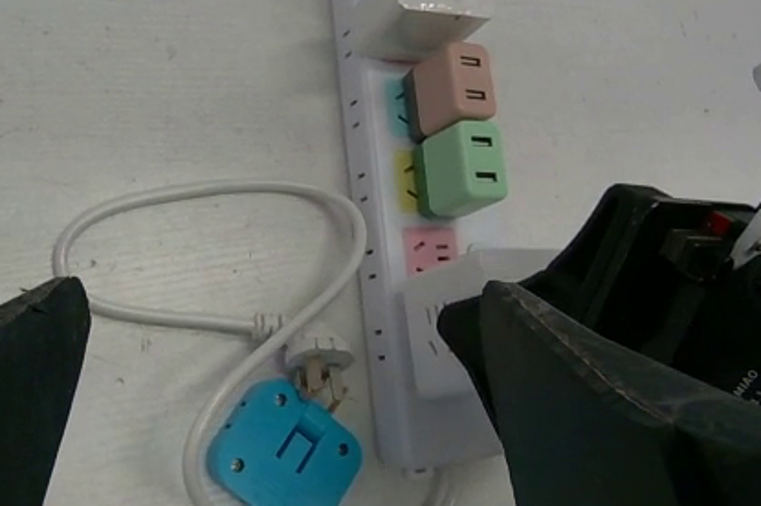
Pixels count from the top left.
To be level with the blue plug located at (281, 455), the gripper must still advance 0.043m.
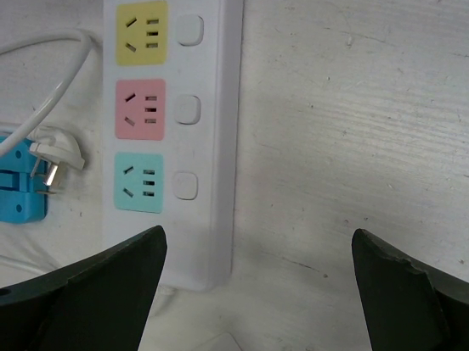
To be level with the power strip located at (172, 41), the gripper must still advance 0.098m.
